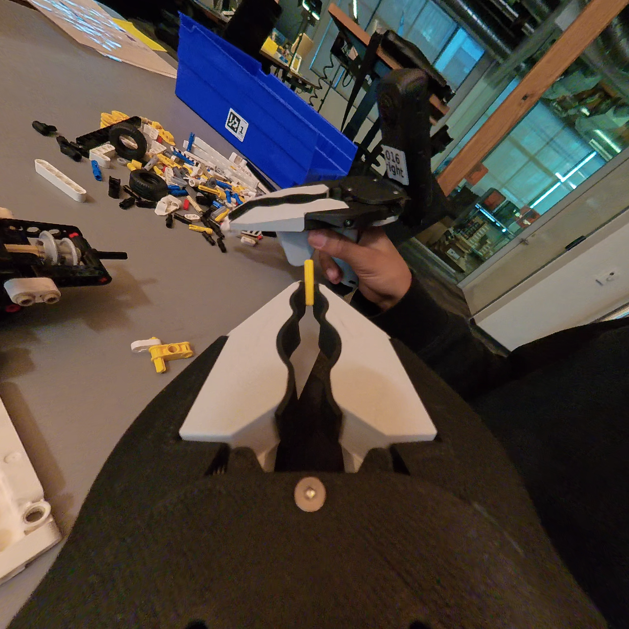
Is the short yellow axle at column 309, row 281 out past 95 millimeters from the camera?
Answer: yes
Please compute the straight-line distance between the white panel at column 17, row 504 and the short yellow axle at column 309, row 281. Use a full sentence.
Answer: The distance separating the white panel at column 17, row 504 and the short yellow axle at column 309, row 281 is roughly 139 millimeters.
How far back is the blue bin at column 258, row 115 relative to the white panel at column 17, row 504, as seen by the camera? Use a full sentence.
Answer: Compared with the white panel at column 17, row 504, the blue bin at column 258, row 115 is farther from the lens by 316 millimeters.
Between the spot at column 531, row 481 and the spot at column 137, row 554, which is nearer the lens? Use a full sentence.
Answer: Checking the spot at column 137, row 554 against the spot at column 531, row 481, the one with less depth is the spot at column 137, row 554.
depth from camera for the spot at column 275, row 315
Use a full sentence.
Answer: The spot at column 275, row 315 has a depth from the camera of 108 millimeters.
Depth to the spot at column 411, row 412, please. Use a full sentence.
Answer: From where the picture was taken, the spot at column 411, row 412 is about 70 millimeters away.
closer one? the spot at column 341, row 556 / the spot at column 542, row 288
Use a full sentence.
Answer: Of the two, the spot at column 341, row 556 and the spot at column 542, row 288, the one nearest the camera is the spot at column 341, row 556.
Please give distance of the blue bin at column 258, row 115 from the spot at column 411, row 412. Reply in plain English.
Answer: Straight-line distance, the blue bin at column 258, row 115 to the spot at column 411, row 412: 489 millimeters.
